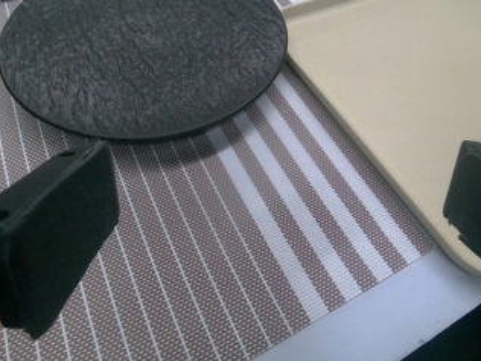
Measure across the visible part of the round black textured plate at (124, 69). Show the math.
True span ≈ 18.9 cm
Edges: (0, 69), (277, 69)
Apparent span = 277 - 0 = 277 px
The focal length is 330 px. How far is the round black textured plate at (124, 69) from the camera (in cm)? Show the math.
Distance = focal length · true span / apparent span = 330 · 18.9 / 277 = 22.5 cm
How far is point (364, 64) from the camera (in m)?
0.275
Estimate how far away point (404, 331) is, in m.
0.176
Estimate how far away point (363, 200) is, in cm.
21.5
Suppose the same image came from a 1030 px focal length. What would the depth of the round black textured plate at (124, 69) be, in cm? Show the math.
Distance = focal length · true span / apparent span = 1030 · 18.9 / 277 = 70.3 cm
